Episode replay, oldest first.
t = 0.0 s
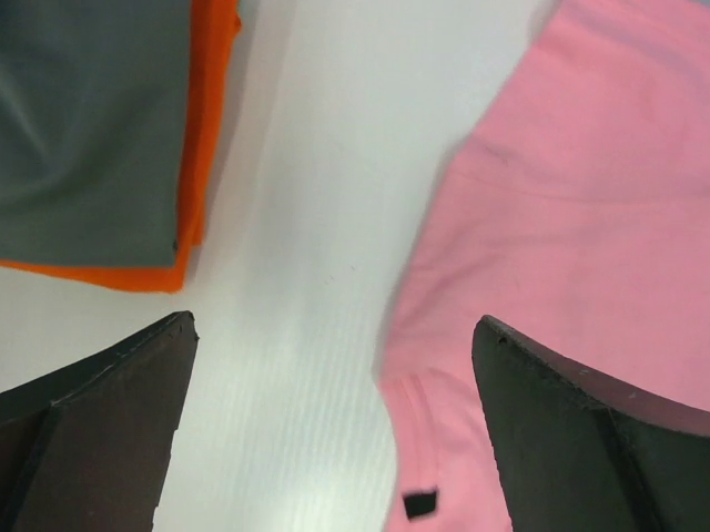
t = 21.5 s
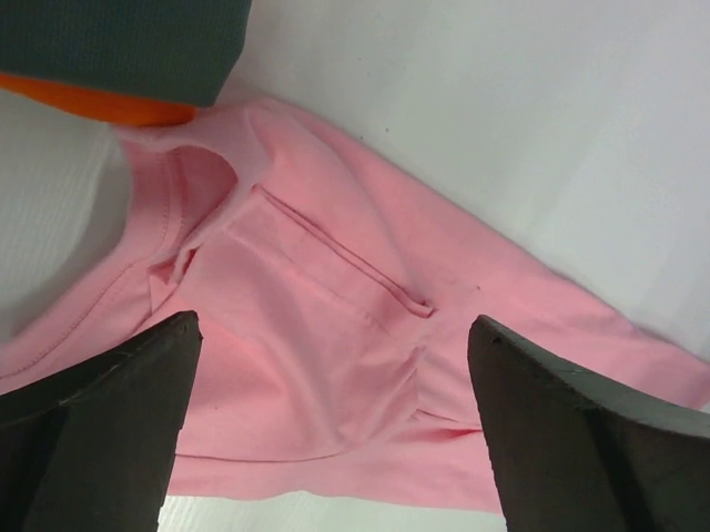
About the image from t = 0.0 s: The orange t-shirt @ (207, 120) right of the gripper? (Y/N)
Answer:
N
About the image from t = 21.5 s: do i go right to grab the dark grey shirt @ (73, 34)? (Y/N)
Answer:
N
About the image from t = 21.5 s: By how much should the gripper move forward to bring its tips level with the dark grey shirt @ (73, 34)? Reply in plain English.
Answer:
Moving straight along its axis, the tool tip reaches the level of the dark grey shirt @ (73, 34) after 3.8 centimeters.
